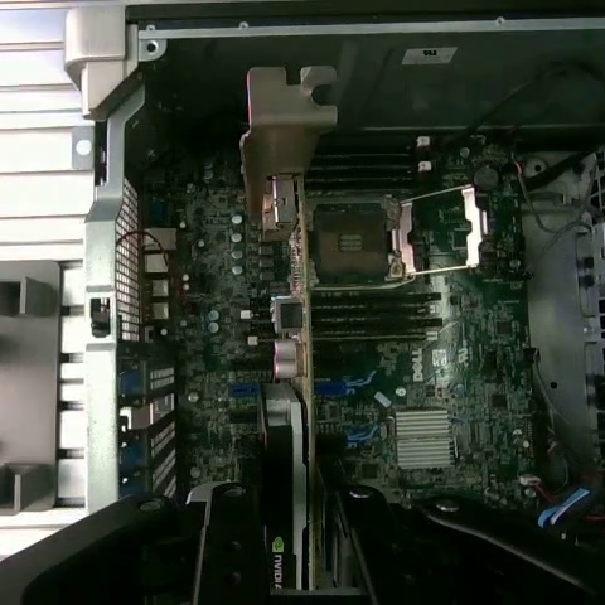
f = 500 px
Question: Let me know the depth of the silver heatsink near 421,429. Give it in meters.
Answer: About 0.39 meters.

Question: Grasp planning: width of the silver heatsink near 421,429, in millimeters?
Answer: roughly 41 millimeters

